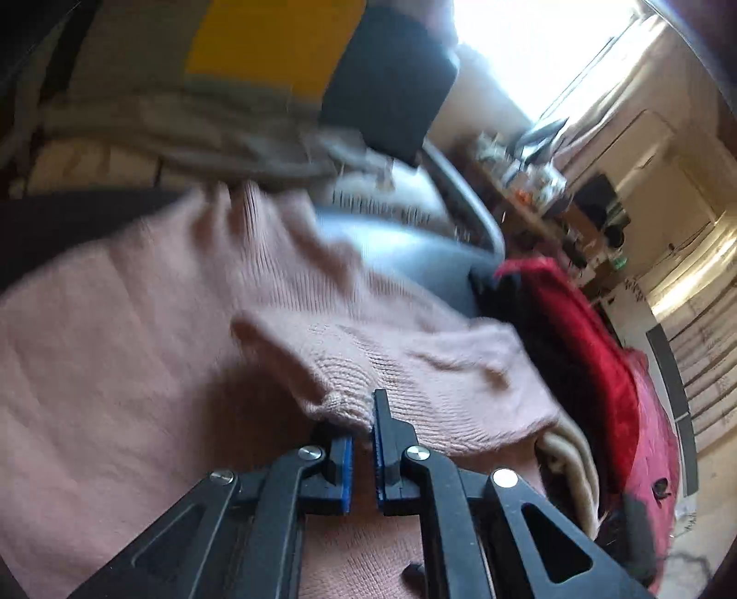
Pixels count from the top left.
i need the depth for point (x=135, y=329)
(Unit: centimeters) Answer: The depth is 13.4 centimeters.
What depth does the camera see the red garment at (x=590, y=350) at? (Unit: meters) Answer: 0.284 meters from the camera.
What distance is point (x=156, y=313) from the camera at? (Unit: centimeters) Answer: Point (x=156, y=313) sits about 14.7 centimeters away.
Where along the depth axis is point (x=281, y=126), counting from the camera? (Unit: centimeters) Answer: Depth: 50.2 centimeters.
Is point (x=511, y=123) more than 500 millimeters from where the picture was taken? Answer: yep
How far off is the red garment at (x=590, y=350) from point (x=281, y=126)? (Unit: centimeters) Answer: Roughly 70.3 centimeters.
